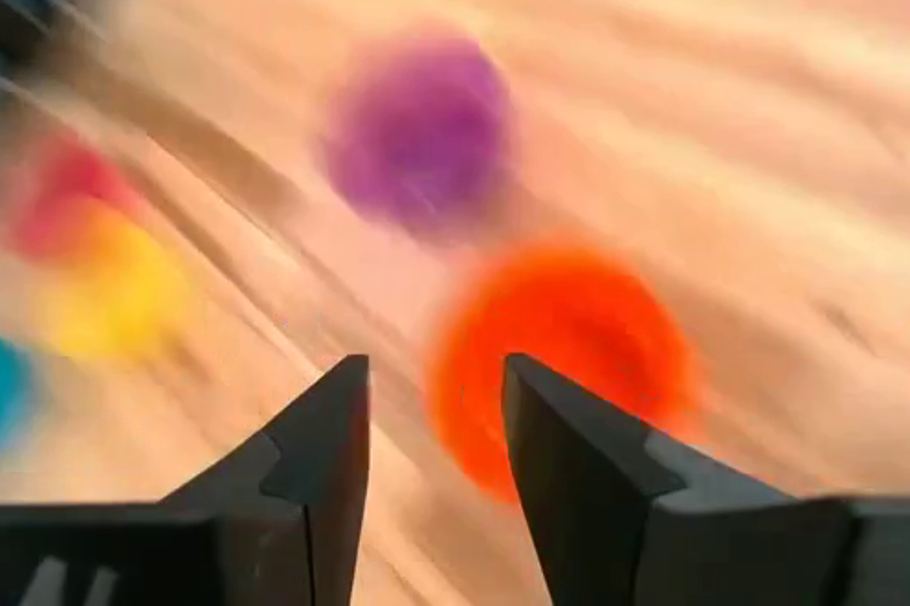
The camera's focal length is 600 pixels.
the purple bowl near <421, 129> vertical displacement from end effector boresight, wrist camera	Up 0.3 in
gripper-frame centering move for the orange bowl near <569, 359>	Right 3.4 in and down 3.7 in
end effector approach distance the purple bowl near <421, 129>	12.5 in
